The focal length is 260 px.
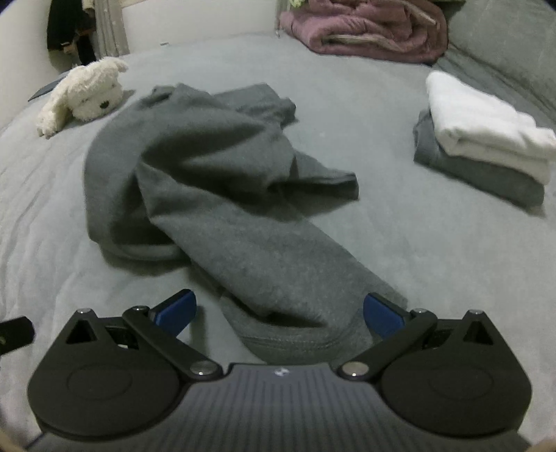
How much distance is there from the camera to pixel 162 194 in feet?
0.444

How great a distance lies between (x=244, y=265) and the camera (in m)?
0.127

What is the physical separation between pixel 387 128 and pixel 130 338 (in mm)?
365

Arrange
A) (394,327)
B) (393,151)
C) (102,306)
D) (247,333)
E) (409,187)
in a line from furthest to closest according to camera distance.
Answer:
(393,151), (409,187), (102,306), (247,333), (394,327)

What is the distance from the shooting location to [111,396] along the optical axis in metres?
0.040

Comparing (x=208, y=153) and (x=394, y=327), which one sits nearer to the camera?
(x=394, y=327)

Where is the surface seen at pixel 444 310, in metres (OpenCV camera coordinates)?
(0.118, 0.057, 0.151)

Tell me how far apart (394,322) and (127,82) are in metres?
0.779

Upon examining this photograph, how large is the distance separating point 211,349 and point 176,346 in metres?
0.079

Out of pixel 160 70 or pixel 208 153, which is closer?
pixel 208 153

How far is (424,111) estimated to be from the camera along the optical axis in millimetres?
302

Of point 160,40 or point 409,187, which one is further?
point 160,40

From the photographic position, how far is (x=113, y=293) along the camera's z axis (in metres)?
0.158

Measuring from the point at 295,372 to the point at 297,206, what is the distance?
166 millimetres

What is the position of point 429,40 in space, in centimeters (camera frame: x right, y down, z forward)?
(51.7, -65.7, 59.5)

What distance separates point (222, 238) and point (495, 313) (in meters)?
0.210

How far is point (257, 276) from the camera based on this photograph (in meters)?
0.124

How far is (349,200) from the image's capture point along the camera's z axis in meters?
0.222

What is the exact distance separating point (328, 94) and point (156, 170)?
14.07 inches

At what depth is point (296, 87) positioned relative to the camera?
1.357 feet

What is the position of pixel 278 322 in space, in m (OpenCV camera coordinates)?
(-0.001, 0.047, 0.127)

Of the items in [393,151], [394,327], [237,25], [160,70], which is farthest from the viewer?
[237,25]

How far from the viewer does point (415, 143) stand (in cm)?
28.2
